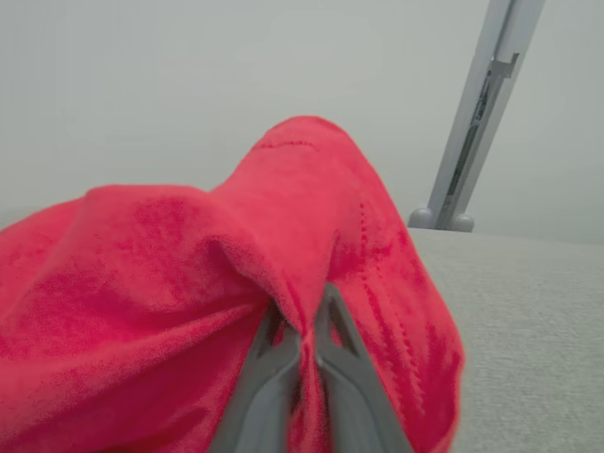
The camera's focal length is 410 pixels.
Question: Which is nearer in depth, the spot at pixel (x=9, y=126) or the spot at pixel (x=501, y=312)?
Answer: The spot at pixel (x=501, y=312), it seems.

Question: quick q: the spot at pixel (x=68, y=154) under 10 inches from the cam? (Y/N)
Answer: N

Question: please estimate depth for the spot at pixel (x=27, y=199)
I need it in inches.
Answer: Estimated at 28.6 inches.

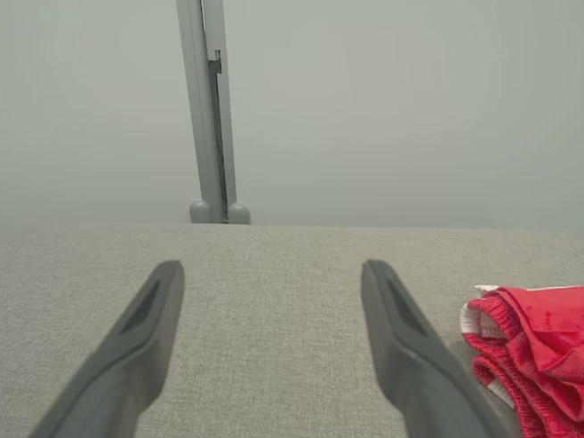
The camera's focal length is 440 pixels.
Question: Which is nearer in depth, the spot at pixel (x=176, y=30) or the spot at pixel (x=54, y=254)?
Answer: The spot at pixel (x=54, y=254), it seems.

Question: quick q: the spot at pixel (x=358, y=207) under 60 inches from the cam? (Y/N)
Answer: Y

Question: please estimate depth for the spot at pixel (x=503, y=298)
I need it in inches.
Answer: Estimated at 11.1 inches.

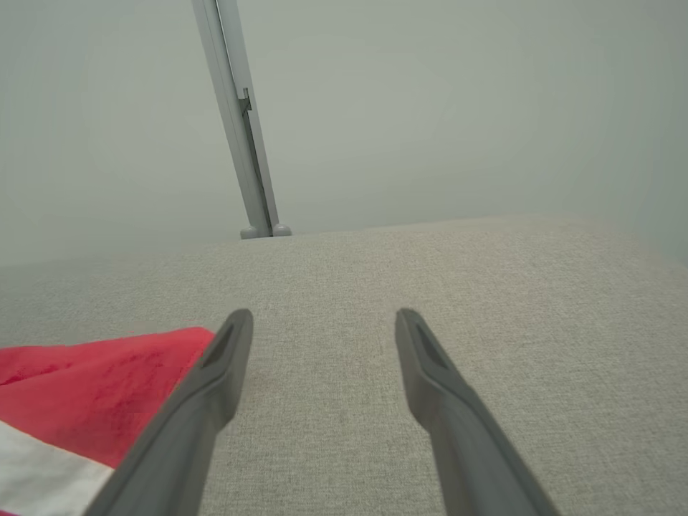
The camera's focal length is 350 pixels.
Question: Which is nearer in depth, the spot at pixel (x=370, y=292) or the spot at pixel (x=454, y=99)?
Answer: The spot at pixel (x=370, y=292), it seems.

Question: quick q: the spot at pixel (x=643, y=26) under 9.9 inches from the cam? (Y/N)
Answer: N

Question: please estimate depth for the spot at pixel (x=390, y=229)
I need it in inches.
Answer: Estimated at 17.6 inches.

